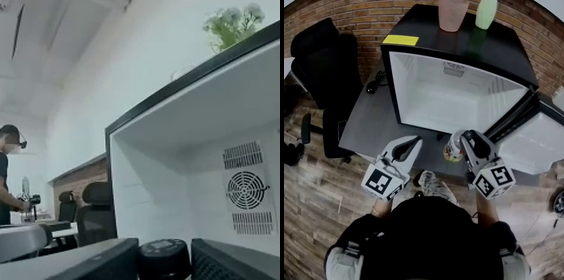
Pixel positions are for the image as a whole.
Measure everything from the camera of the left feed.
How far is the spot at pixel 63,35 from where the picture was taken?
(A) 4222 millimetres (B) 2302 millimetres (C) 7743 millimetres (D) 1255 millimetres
B
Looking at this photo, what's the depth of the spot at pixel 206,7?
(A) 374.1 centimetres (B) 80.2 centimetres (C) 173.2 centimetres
B
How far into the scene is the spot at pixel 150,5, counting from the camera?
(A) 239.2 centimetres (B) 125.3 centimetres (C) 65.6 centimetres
B
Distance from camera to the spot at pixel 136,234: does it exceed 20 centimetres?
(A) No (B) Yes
B
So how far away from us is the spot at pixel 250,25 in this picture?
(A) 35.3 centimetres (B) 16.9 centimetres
A
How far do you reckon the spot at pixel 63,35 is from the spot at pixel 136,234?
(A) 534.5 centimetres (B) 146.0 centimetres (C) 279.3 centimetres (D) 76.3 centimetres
C
